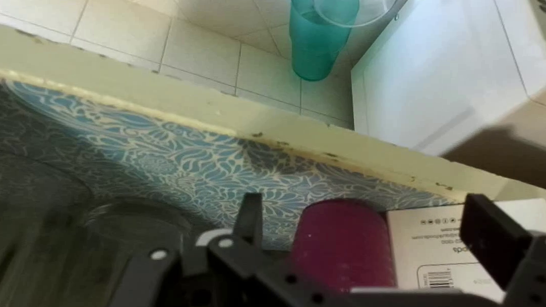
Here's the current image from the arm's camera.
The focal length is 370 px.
Is the spot at (114, 165) more distant from the camera than 100 mm? (yes/no)

Yes.

Would you say the white box located at (434, 235) lies more than 100 mm from where the camera is? (yes/no)

Yes.

Tell me the distance from the viewpoint to the spot at (38, 30). (Unit: mm)

Roughly 481 mm.

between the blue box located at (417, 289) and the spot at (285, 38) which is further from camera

Not in the image.

